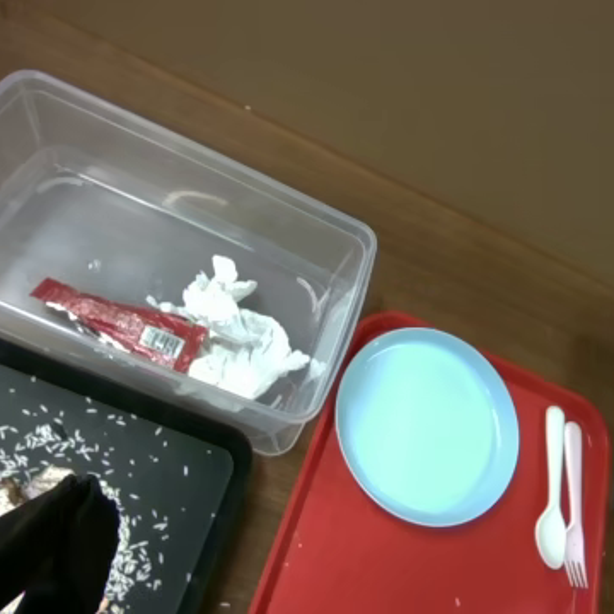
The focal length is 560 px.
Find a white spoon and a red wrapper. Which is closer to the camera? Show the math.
White spoon: pixel (548, 526), depth ≈ 52.0 cm
Red wrapper: pixel (154, 333), depth ≈ 44.3 cm
Compare the depths: 44.3 < 52.0
Closer: red wrapper
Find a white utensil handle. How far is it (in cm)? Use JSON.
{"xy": [575, 442], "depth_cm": 57.1}
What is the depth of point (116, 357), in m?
0.382
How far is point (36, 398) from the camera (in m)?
0.426
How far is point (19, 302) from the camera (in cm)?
44.9
